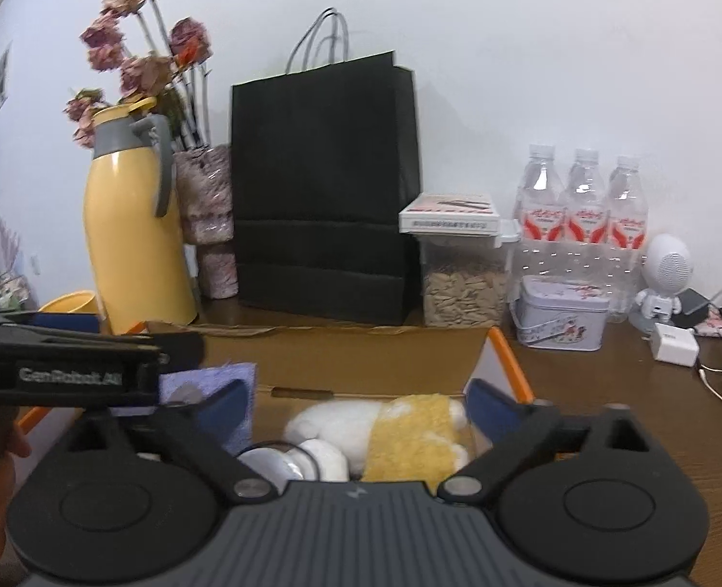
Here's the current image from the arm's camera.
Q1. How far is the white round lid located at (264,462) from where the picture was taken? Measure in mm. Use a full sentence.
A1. From the viewpoint of this photo, the white round lid located at (264,462) is 168 millimeters away.

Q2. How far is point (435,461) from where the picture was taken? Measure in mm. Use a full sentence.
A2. From the viewpoint of this photo, point (435,461) is 154 millimeters away.

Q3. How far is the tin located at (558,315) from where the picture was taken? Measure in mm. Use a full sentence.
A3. From the viewpoint of this photo, the tin located at (558,315) is 349 millimeters away.

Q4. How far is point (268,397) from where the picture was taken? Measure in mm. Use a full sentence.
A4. From the viewpoint of this photo, point (268,397) is 309 millimeters away.

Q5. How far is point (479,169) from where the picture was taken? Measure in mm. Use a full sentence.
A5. From the viewpoint of this photo, point (479,169) is 452 millimeters away.

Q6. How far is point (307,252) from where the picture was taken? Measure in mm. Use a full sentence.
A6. From the viewpoint of this photo, point (307,252) is 458 millimeters away.

